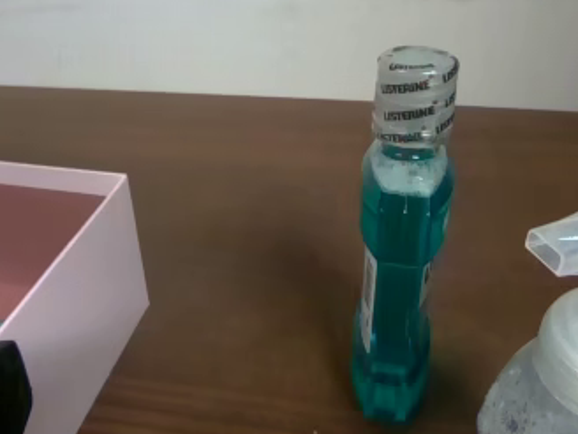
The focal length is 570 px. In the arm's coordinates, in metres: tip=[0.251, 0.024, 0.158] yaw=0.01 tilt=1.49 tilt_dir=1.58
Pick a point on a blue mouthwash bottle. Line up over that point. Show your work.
Blue mouthwash bottle: at (406, 164)
Where the gripper would land: below the picture
Error right in the picture ≈ 0.039 m
Error up in the picture ≈ 0.124 m
Picture right, in the arm's axes = (cos(yaw), sin(yaw)) = (cos(0.01), sin(0.01)) = (1.000, 0.010)
Picture up, in the arm's axes = (-sin(yaw), cos(yaw)) = (-0.010, 1.000)
Move = error right * picture right + error up * picture up = 0.039 * (1.000, 0.010) + 0.124 * (-0.010, 1.000) = (0.038, 0.124) m
Target = tip + move = (0.251, 0.024) + (0.038, 0.124) = (0.289, 0.148) m
Length of the move = sqrt(0.038^2 + 0.124^2) = 0.130 m
Lined up before moving (within 0.02 m)? 0.130 >= 0.02, so no
